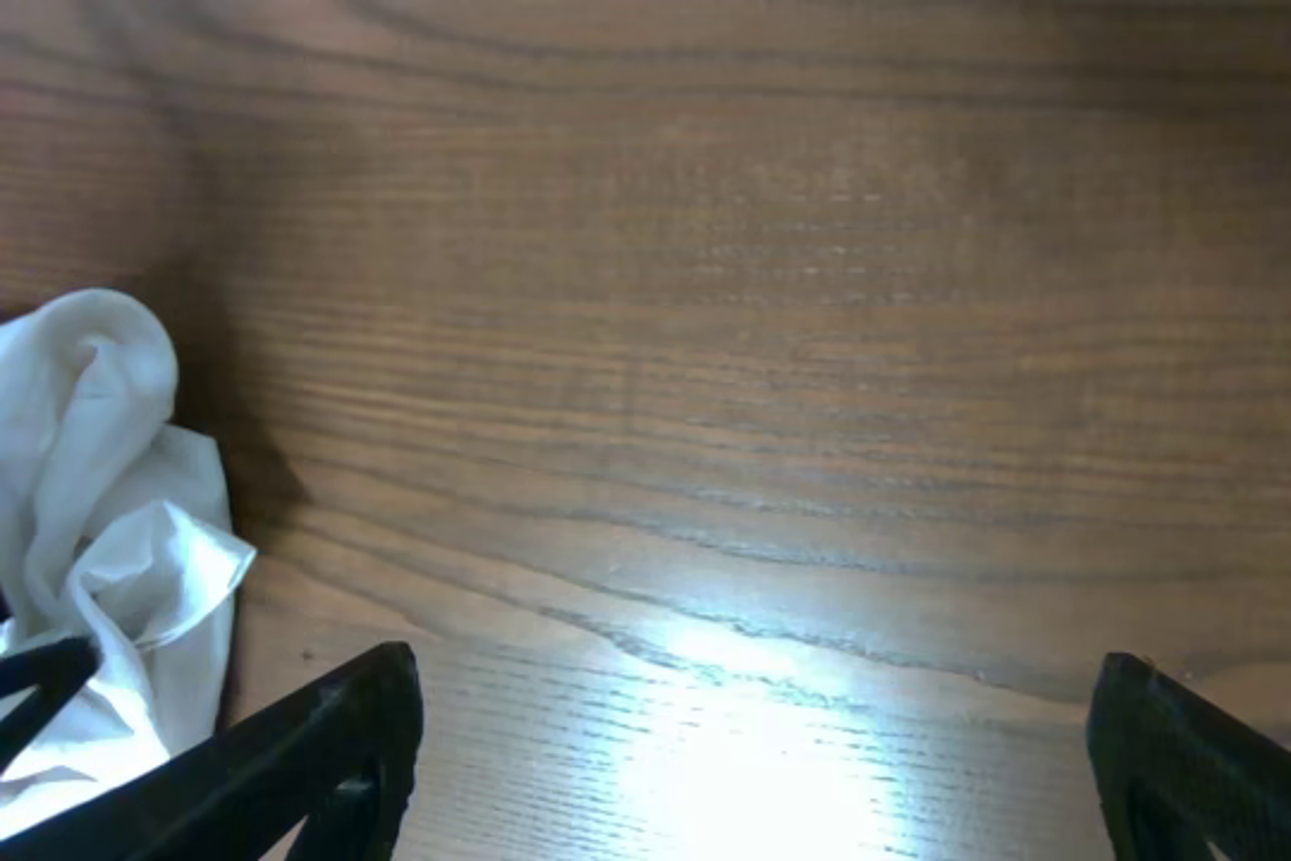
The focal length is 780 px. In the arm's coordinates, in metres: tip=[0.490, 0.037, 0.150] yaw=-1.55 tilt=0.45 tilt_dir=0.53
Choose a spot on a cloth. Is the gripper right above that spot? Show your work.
Cloth: at (123, 553)
Going straight down, the gripper lands at: (871, 519)
Gap right in the image ≈ -0.256 m
Gap up in the image ≈ -0.017 m
Image right, in the arm's axes = (cos(yaw), sin(yaw)) = (cos(-1.55), sin(-1.55)) = (0.021, -1.000)
Image up, in the arm's axes = (-sin(yaw), cos(yaw)) = (1.000, 0.021)
Move = gap right * image right + gap up * image up = -0.256 * (0.021, -1.000) + (-0.017) * (1.000, 0.021) = (-0.022, 0.256) m
New position = tip + move = (0.490, 0.037) + (-0.022, 0.256) = (0.468, 0.293) m
Distance to move = sqrt((-0.022)^2 + 0.256^2) = 0.257 m
Lined up (within 0.02 m)? 0.257 >= 0.02, so no
